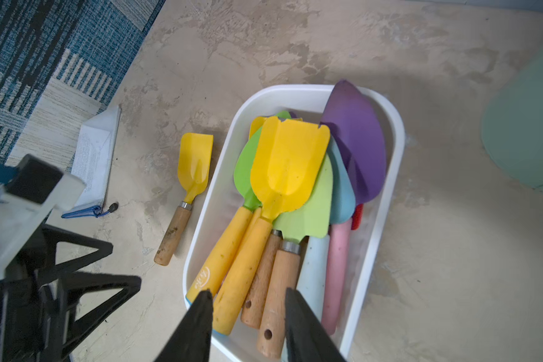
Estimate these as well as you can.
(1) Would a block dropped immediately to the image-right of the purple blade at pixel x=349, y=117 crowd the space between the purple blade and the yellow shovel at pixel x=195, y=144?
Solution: No.
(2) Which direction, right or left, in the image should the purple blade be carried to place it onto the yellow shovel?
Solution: Left.
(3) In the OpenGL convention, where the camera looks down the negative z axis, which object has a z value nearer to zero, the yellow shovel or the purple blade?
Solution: The purple blade.
